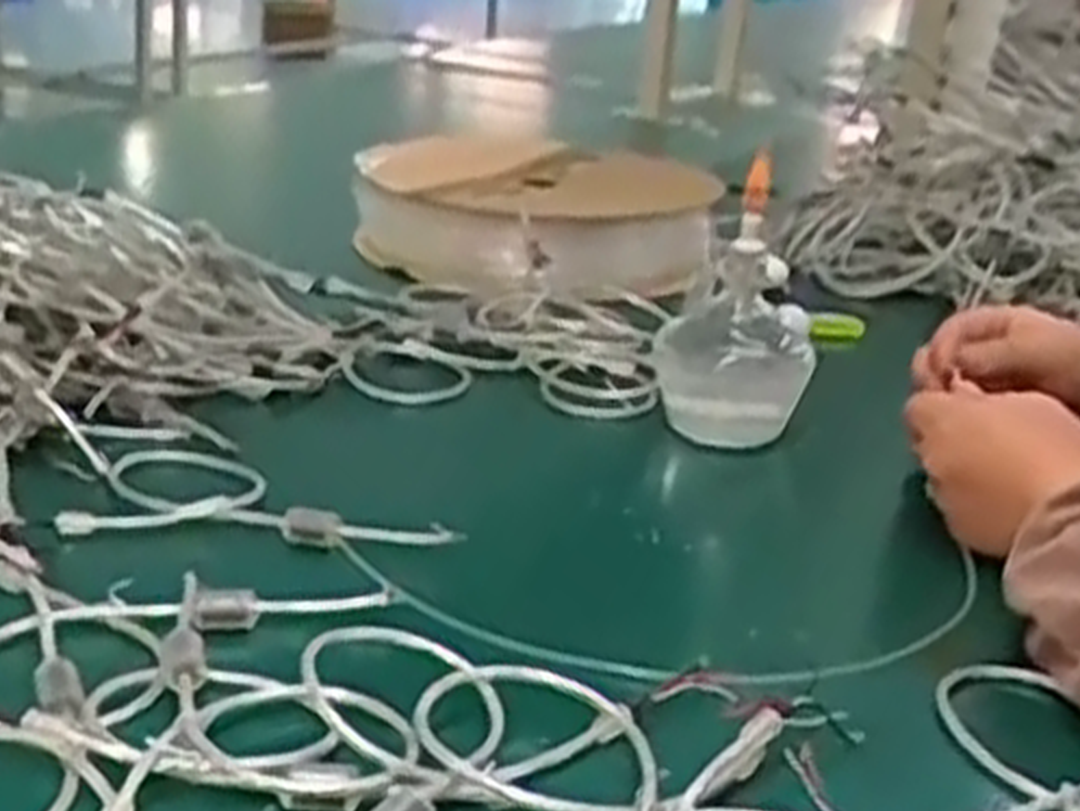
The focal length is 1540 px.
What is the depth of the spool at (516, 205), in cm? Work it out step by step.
Opposite edges: (354, 179), (723, 196)
Actual size ≈ 29.1 cm
Size in pixels = √((723 − 354)² + (196 − 179)²) = 369 px
Distance = focal length × actual size / size in pixels = 1540 × 29.1 / 369 = 121.4 cm
